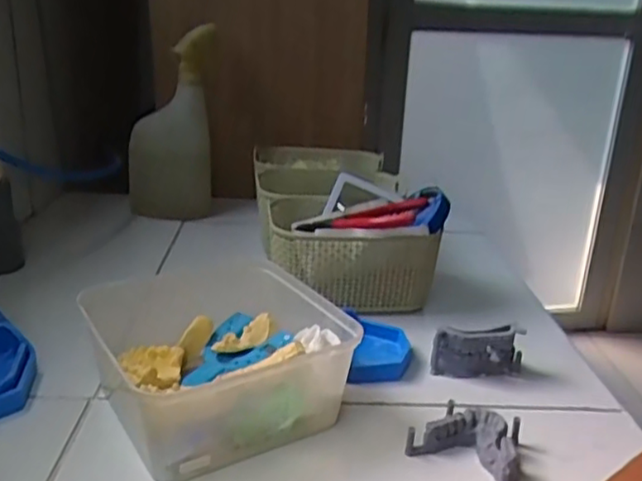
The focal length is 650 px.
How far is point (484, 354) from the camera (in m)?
0.519
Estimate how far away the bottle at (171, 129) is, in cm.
79.7
